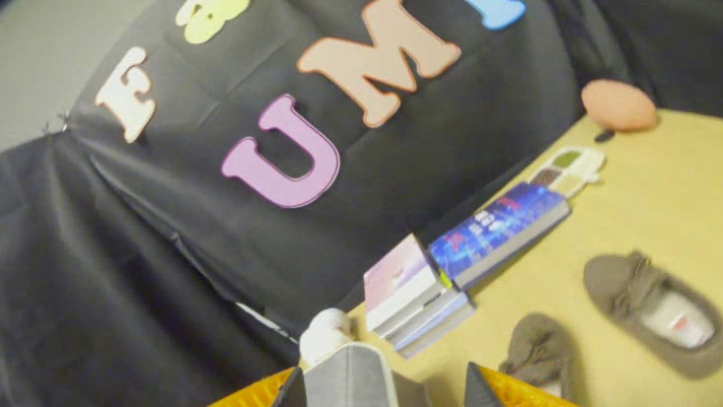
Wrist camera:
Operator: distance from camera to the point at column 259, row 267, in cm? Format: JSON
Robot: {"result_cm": 101.8}
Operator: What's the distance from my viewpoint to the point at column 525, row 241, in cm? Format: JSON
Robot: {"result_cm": 50.8}
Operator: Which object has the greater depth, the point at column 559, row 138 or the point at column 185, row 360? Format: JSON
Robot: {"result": "point at column 559, row 138"}
